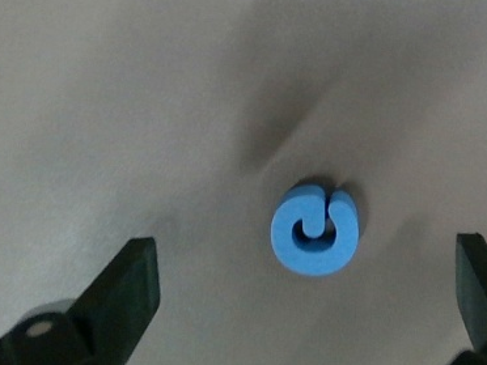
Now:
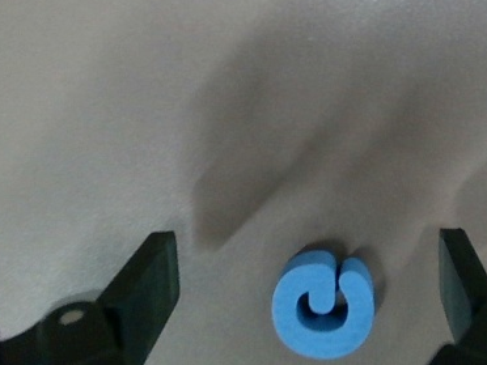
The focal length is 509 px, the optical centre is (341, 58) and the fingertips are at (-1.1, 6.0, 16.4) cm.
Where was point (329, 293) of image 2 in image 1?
[320, 220]
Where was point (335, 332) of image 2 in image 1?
[325, 253]
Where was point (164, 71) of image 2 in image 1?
[172, 29]
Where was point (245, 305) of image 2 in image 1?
[247, 232]
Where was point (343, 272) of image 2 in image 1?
[332, 202]
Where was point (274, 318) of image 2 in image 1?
[272, 242]
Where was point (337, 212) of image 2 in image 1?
[327, 152]
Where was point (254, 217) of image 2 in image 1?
[255, 157]
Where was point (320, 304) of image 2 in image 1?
[312, 229]
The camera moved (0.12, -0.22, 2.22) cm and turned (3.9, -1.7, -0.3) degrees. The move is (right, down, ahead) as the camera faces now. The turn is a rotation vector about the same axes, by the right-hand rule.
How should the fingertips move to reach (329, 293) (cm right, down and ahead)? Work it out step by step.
Same point in image 1: (320, 220)
Lens distortion: small
Without the rotation = (320, 220) rotated by (-3.9, 1.7, 0.3) degrees = (334, 259)
Disparity in y = 259 - 293 = -34 px
Pixels from centre = 259 - 58 = 201 px
Depth = (focal length · move down - pixels from centre · move ahead) / disparity = (509 · (-0.22) - 201 · 2.22) / (-34) = (-111.98 - 446.22) / (-34) = -558.2 / (-34) = 16.4 cm
Right of the camera = (x - centre x) · depth / focal length = (329 - 341) · 16.4 / 509 = -0.4 cm
Down from the camera = (y - centre y) · depth / focal length = (293 - 58) · 16.4 / 509 = 7.6 cm
From the fingertips = (right, down, depth) - fingertips = (-0.4, 7.6, 16.4) - (-1.1, 6.0, 16.4) = (0.7, 1.6, 0.0) cm
Would the fingertips close on that exact spot? maybe
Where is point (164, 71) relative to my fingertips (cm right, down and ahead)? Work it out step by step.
Same point in image 1: (172, 29)
Lens distortion: small
Without the rotation = (172, 29) rotated by (-3.9, 1.7, 0.3) degrees = (189, 63)
Disparity in x = 189 - 164 = 25 px
Pixels from centre = 189 - 341 = -152 px
Depth = (focal length · move right - pixels from centre · move ahead) / disparity = (509 · 0.12 - (-152) · 2.22) / 25 = (61.08 - (-337.44)) / 25 = 398.52 / 25 = 15.9 cm
Right of the camera = (x - centre x) · depth / focal length = (164 - 341) · 15.9 / 509 = -5.5 cm
Down from the camera = (y - centre y) · depth / focal length = (71 - 58) · 15.9 / 509 = 0.4 cm
From the fingertips = (right, down, depth) - fingertips = (-5.5, 0.4, 15.9) - (-1.1, 6.0, 16.4) = (-4.4, -5.6, -0.5) cm
Would the fingertips close on that exact spot? no
